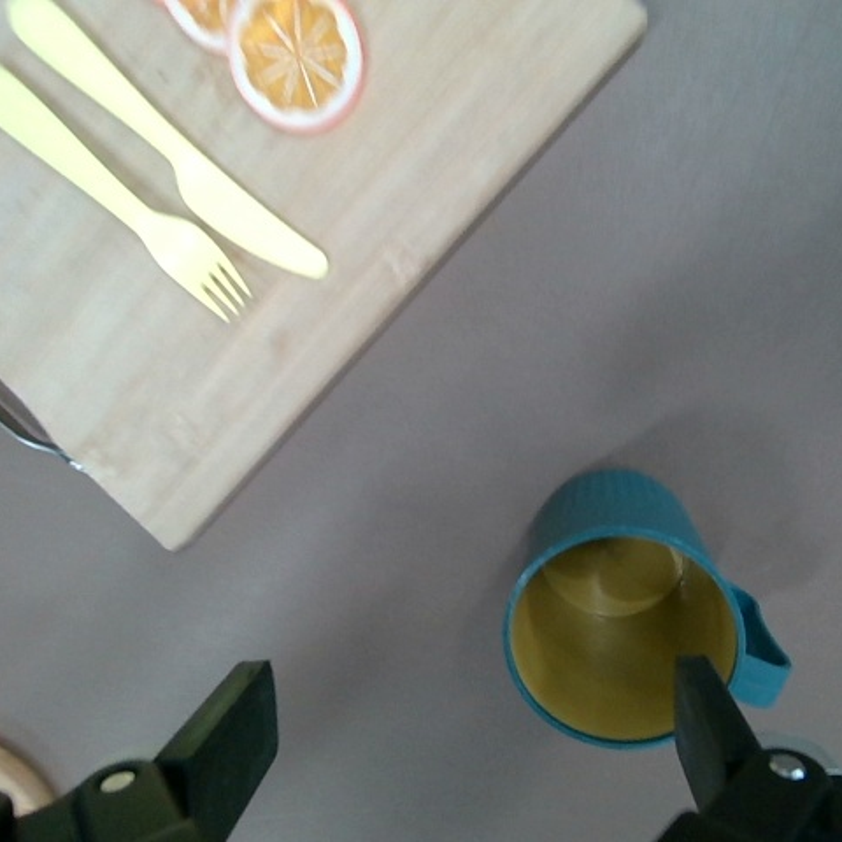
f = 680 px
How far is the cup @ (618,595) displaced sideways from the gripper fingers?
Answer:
2.3in right.
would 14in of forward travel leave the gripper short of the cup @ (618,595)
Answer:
Nope.
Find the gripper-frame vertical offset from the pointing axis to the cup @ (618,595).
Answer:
1.5in down.
